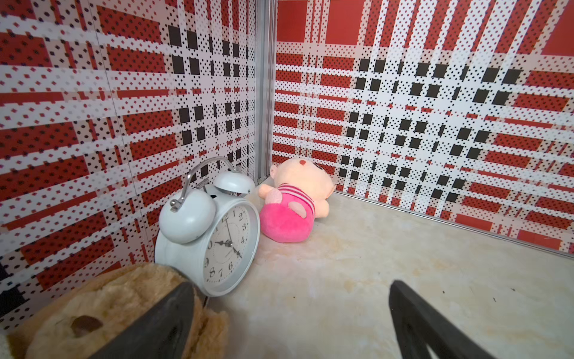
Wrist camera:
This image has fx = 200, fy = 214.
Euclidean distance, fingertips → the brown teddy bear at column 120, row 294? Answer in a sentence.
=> The distance from the fingertips to the brown teddy bear at column 120, row 294 is 13.0 centimeters.
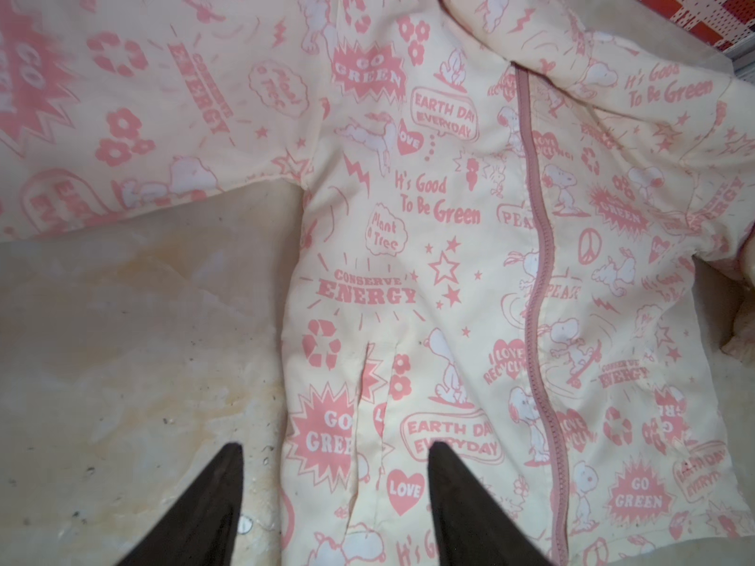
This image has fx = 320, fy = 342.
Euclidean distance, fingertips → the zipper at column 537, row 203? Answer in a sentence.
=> The distance from the fingertips to the zipper at column 537, row 203 is 28.7 centimeters.
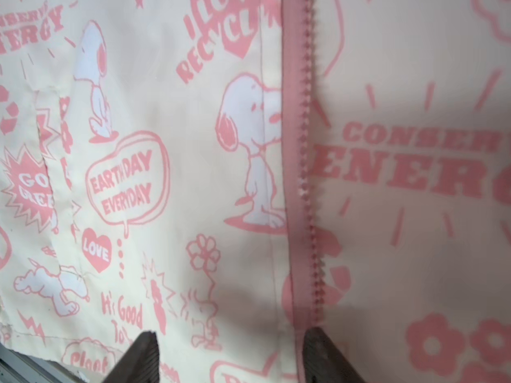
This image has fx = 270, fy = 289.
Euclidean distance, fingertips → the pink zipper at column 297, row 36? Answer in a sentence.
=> The distance from the fingertips to the pink zipper at column 297, row 36 is 10.2 centimeters.
